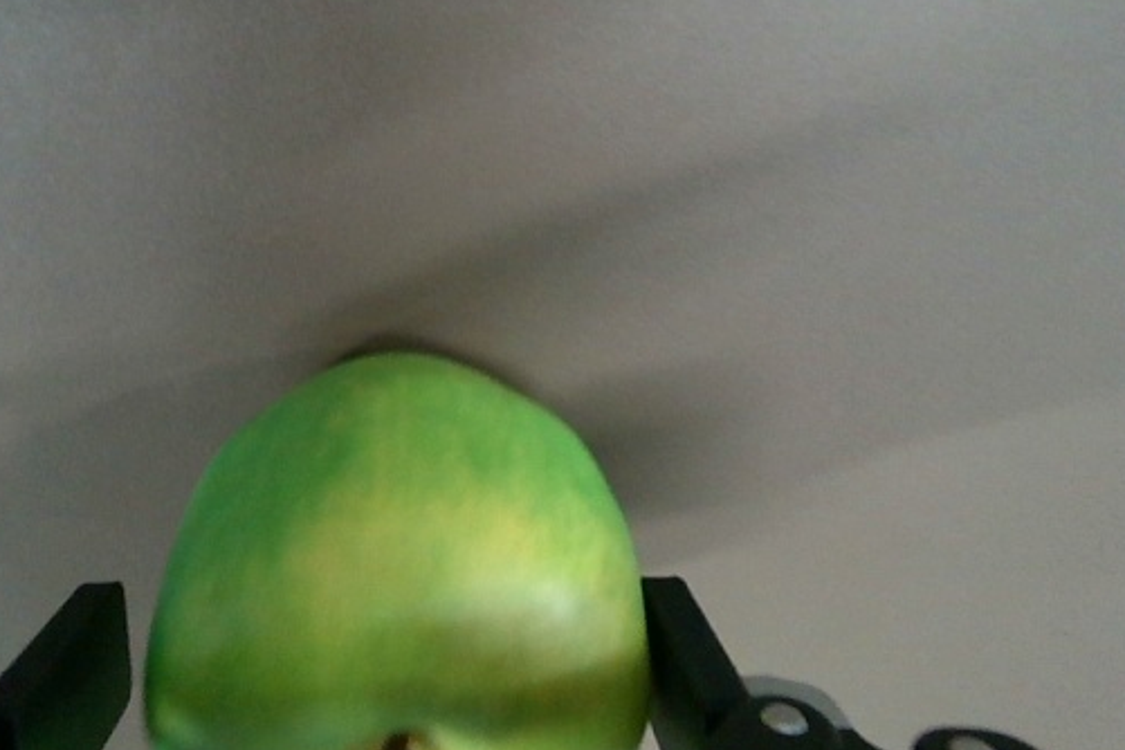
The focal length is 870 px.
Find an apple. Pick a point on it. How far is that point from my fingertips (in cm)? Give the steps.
Where the fingertips would meet: pixel (383, 596), depth ≈ 16.4 cm
Apple: pixel (398, 629), depth ≈ 11.4 cm
Ahead = object depth - fingertip depth = 11.4 - 16.4 = -5.0 cm
Right of the fingertips ≈ 0.5 cm
Down from the fingertips ≈ -1.4 cm
Straight-line distance = √(ahead² + right² + down²) = √((-5.0)² + 0.5² + (-1.4)²) = 5.2 cm
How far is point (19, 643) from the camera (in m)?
0.21
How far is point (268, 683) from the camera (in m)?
0.11
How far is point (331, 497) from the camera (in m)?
0.12
